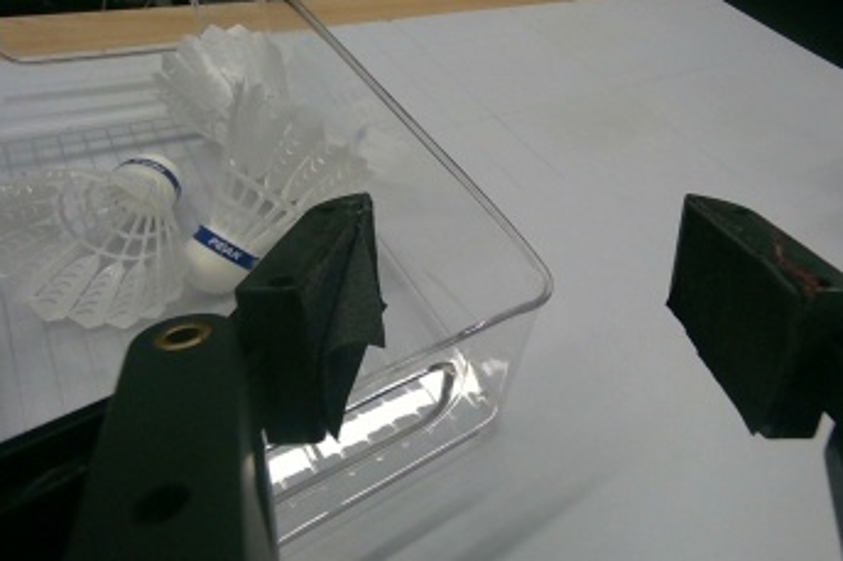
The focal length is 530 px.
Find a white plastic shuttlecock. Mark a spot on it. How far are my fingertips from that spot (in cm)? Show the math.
Where the fingertips would meet: pixel (524, 244), depth ~ 10.8 cm
White plastic shuttlecock: pixel (219, 60), depth ~ 24.6 cm
Ahead = object depth - fingertip depth = 24.6 - 10.8 = 13.8 cm
Right of the fingertips ~ -13.6 cm
Down from the fingertips ~ -9.2 cm
Distance = sqrt(ahead**2 + right**2 + down**2) = sqrt(13.8**2 + (-13.6)**2 + (-9.2)**2) = 21.4 cm
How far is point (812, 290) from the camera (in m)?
0.074
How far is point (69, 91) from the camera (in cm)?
29.9
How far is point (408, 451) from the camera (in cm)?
19.1
